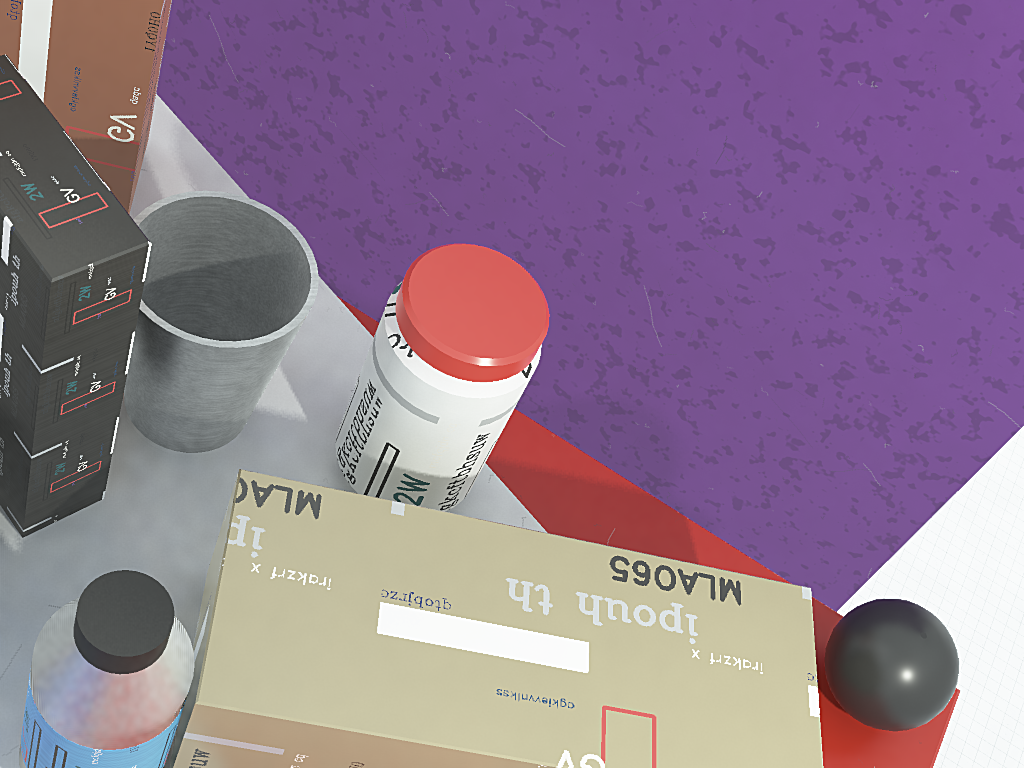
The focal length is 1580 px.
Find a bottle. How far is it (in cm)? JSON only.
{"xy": [108, 678], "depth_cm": 50.0}
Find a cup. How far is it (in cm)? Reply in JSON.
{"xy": [218, 295], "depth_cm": 67.4}
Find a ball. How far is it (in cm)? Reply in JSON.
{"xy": [891, 664], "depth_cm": 65.8}
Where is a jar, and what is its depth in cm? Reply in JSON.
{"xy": [442, 376], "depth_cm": 60.6}
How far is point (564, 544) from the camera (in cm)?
60.3
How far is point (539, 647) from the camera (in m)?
0.575
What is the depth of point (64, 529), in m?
0.635
